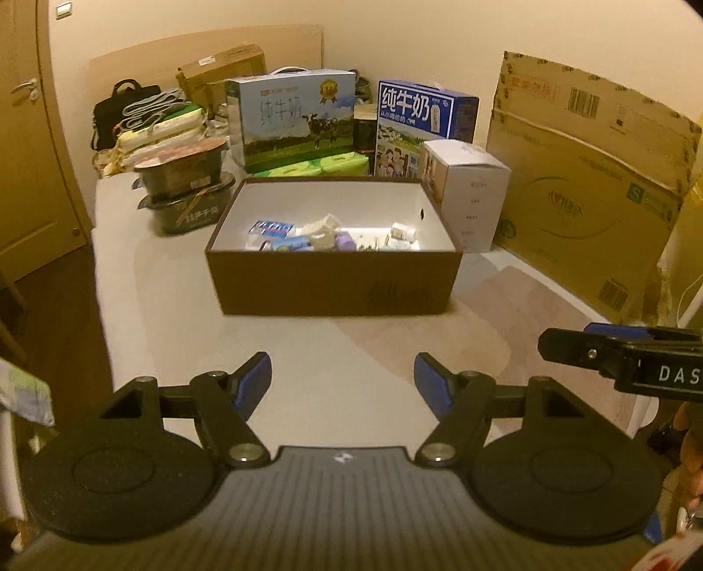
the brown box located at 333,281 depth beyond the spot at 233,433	0.366 metres
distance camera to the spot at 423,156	0.582 metres
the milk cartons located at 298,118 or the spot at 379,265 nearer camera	the spot at 379,265
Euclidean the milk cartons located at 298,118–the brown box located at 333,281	0.412 metres
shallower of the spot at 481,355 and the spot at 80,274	the spot at 481,355
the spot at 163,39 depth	1.092 metres
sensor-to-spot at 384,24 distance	1.212 metres
